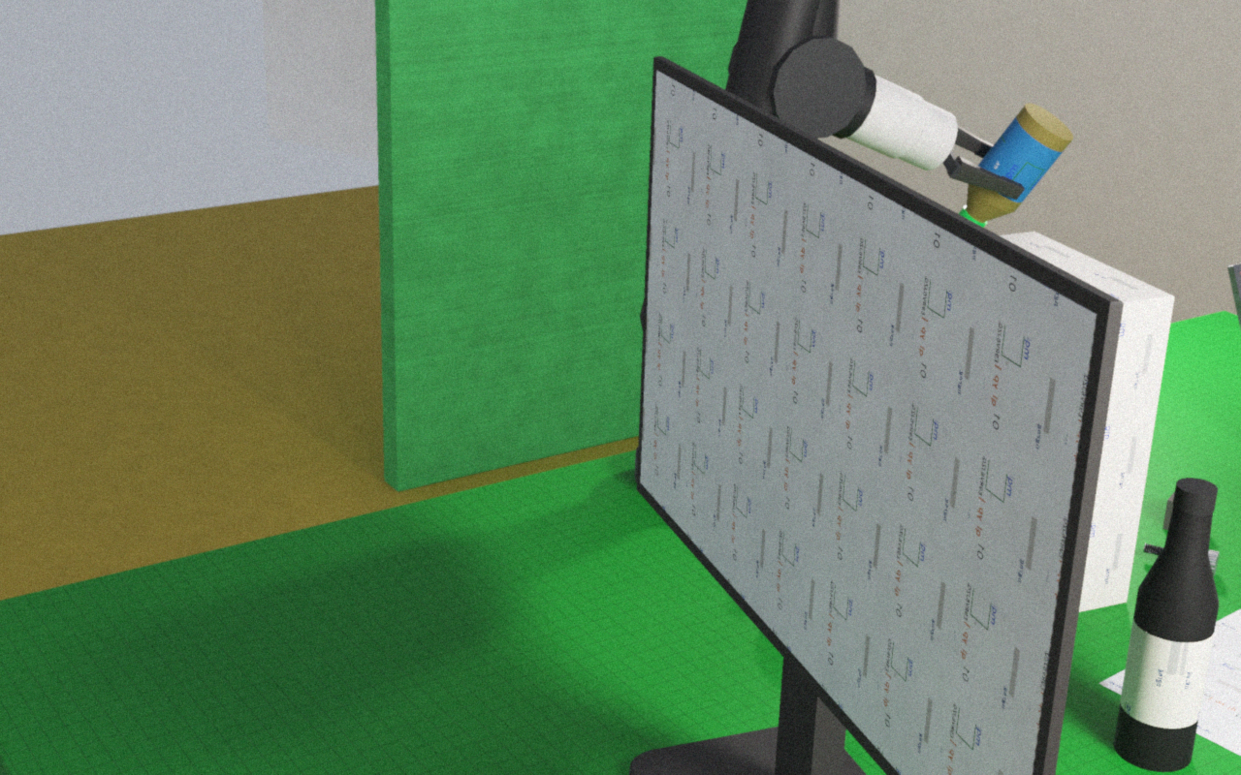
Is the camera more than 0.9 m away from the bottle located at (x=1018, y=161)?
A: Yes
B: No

A

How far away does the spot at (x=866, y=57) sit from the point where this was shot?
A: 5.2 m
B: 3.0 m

A

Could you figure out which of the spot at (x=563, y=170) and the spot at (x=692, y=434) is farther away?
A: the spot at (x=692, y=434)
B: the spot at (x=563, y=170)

B

